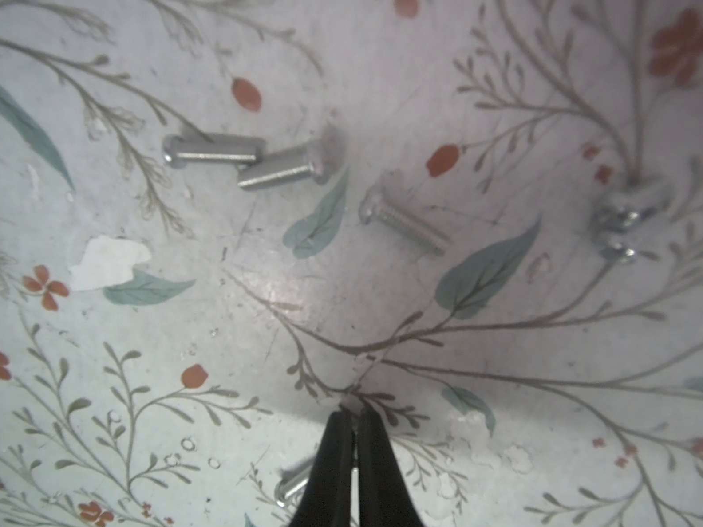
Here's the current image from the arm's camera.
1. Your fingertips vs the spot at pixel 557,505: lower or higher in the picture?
higher
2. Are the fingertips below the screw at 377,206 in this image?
yes
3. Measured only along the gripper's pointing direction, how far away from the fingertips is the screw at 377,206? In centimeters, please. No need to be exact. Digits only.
1
